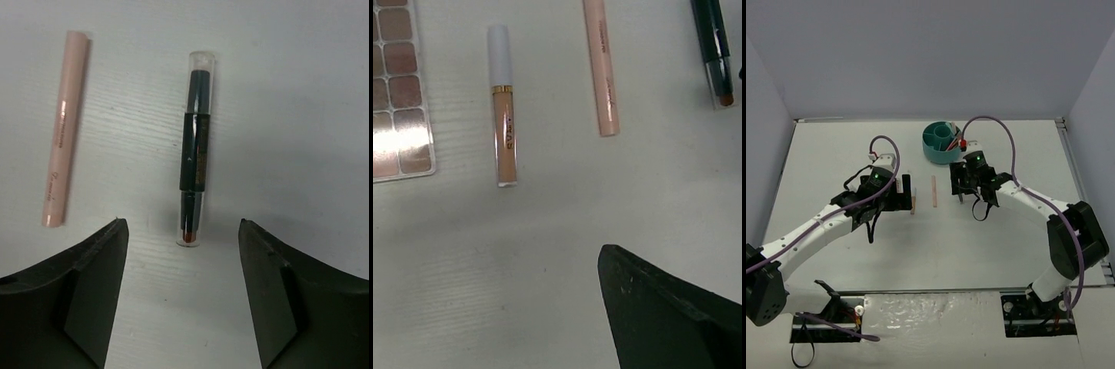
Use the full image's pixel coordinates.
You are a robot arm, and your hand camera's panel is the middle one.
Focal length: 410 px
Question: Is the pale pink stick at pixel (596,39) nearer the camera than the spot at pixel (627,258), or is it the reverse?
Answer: spot at pixel (627,258)

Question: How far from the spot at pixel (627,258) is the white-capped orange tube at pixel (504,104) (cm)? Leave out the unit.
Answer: 17.0

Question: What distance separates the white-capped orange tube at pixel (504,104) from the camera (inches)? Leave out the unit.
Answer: 10.6

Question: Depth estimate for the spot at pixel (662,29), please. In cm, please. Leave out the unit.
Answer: 31.7

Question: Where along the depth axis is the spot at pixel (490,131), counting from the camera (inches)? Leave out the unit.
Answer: 10.7

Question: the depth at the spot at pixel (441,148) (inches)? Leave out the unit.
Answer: 10.3

